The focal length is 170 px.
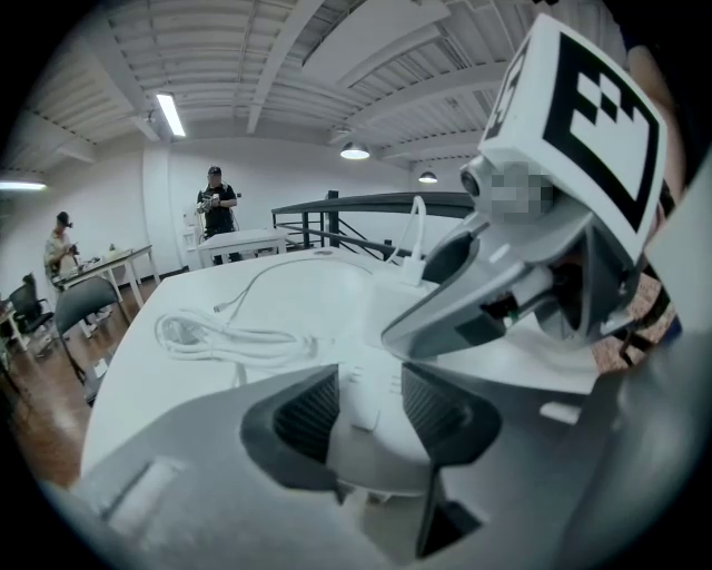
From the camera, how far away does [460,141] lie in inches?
101.58

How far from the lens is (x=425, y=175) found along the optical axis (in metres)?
3.762

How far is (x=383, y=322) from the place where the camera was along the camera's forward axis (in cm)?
12.6

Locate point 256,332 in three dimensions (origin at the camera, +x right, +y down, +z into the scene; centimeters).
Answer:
(-11.7, 5.6, 16.6)

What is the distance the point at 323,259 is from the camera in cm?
48.9

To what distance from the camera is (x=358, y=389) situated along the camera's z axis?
3.98 inches

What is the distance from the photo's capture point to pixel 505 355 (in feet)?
0.505

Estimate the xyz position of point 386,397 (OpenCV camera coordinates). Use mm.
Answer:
(17, 76, 96)

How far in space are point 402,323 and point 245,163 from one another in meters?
3.857

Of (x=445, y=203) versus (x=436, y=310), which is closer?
(x=436, y=310)

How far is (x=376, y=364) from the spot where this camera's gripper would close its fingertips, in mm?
23

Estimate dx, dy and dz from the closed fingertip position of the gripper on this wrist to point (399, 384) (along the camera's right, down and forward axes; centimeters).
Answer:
(2.1, 2.1, -0.1)

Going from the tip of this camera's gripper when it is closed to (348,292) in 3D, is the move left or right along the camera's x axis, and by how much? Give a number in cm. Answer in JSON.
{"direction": "left", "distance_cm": 2.9}

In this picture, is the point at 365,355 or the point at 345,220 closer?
the point at 365,355

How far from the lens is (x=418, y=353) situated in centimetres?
10.3

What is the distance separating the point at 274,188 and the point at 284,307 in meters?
3.581

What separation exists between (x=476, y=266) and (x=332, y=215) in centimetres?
291.9

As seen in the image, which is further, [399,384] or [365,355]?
[365,355]

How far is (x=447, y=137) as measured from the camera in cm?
271.1

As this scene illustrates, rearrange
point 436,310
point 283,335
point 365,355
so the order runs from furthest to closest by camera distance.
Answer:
1. point 283,335
2. point 365,355
3. point 436,310

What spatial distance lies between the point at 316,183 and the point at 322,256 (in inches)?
139.02

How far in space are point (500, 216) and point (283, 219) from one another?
3.391 metres

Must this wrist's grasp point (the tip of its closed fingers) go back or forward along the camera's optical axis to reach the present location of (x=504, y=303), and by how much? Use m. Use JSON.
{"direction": "back", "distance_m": 0.037}

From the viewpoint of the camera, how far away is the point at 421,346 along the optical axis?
0.324 ft

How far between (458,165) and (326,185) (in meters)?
3.560

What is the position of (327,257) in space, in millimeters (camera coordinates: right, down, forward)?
(-102, -76, 513)

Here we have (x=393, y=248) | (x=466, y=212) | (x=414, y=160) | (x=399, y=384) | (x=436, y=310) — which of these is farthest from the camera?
(x=414, y=160)
